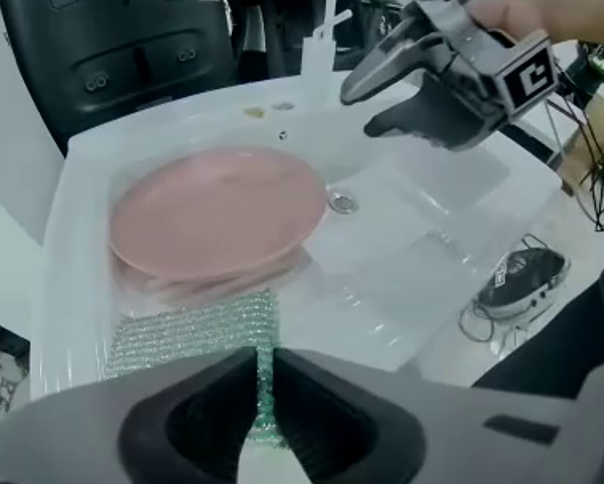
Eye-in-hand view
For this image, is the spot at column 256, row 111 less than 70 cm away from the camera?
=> yes
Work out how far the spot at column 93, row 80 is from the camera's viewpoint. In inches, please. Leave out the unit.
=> 13.9
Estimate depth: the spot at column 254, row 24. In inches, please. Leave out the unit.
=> 23.8
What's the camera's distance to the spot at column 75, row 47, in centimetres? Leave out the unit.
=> 28.1
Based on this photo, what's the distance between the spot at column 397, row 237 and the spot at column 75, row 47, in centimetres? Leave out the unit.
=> 77.8
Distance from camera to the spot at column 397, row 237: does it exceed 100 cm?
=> no
